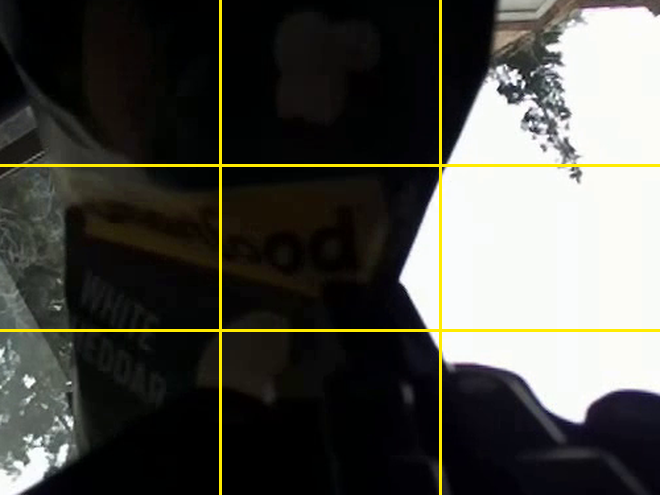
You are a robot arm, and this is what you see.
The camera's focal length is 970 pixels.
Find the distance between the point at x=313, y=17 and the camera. About 128 mm from the camera.
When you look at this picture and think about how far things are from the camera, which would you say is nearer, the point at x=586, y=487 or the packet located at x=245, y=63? The point at x=586, y=487 is nearer.
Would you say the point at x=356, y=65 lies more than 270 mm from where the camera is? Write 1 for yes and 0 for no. 0
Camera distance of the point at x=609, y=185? I'd estimate 1942 mm.
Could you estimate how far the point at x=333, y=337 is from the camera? It's about 148 mm away.
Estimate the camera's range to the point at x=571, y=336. Close to 1998 mm.
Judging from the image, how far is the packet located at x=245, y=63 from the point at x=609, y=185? Best guess: 1888 mm.
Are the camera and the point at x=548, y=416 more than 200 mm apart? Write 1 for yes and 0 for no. 0
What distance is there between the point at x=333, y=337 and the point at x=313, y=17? Around 48 mm, point to point.
